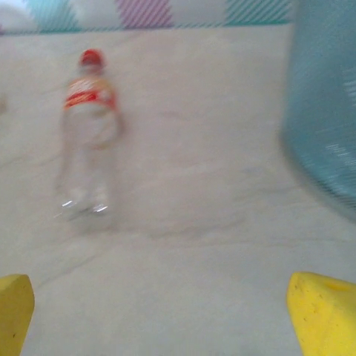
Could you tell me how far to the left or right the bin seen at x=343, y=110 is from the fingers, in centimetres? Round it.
right by 12
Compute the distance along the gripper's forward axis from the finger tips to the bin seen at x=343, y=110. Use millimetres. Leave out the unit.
124
